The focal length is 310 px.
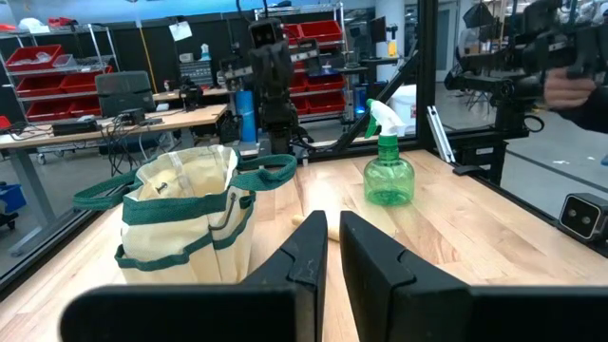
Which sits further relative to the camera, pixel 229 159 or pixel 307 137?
pixel 307 137

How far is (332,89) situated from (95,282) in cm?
429.1

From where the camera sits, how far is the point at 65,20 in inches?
152.11

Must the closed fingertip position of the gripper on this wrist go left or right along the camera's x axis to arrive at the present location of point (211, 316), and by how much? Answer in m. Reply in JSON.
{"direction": "left", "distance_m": 0.021}

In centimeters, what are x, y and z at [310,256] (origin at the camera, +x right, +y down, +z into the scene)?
(0.1, 1.9, 7.1)

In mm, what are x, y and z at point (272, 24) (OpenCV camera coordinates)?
(-63, -276, 564)

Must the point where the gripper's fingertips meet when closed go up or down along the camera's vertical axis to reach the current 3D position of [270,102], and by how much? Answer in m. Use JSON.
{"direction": "up", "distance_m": 0.180}

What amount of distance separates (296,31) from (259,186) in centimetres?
434.3

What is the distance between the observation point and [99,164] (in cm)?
376.2

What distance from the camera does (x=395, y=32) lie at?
3.80 m

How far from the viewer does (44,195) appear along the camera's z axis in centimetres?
238.6

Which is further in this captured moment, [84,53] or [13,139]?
[84,53]

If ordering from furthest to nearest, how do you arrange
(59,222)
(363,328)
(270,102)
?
1. (59,222)
2. (270,102)
3. (363,328)

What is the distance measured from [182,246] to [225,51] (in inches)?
185.31

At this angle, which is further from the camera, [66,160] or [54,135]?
[66,160]

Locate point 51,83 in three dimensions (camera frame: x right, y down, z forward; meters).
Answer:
(-3.425, -1.219, 4.088)

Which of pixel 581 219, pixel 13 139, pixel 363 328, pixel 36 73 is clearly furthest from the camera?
pixel 36 73

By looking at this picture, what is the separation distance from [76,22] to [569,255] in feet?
17.47

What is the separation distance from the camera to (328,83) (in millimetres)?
4425

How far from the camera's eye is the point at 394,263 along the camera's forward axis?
67 millimetres

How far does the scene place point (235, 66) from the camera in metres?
0.57

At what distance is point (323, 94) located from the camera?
4.56m

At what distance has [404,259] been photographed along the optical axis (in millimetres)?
68

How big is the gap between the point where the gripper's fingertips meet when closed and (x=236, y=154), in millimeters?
287

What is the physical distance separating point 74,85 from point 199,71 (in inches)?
64.63

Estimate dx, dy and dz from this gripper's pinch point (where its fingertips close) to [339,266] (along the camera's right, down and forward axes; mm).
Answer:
(31, 95, 270)

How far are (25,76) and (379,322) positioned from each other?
5572mm
